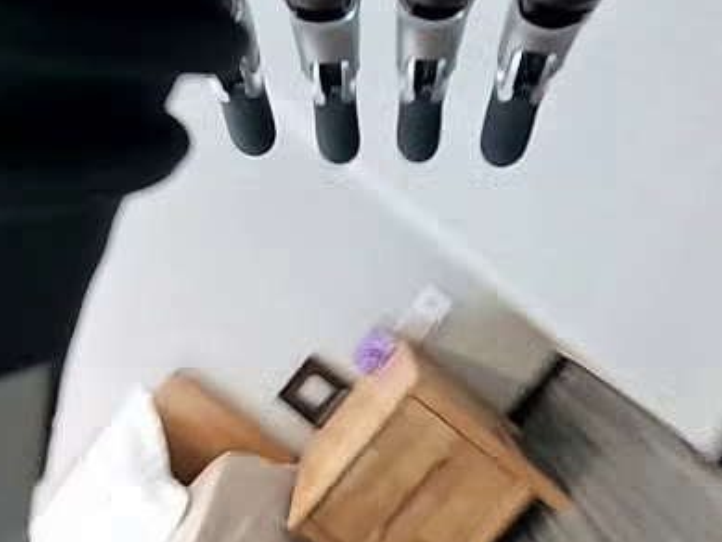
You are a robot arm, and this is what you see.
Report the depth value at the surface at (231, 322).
It's roughly 52.7 inches from the lens.
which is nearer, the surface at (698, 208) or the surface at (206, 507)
The surface at (698, 208).
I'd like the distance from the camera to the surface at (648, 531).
It's roughly 37.5 inches from the lens.
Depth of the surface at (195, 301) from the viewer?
The depth is 52.2 inches.
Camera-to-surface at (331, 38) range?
Around 5.5 inches.
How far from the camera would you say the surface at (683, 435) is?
Somewhere near 37.2 inches.
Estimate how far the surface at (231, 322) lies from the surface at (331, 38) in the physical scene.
It comes to 49.1 inches.
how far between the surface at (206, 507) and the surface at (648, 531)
Roughly 28.8 inches.
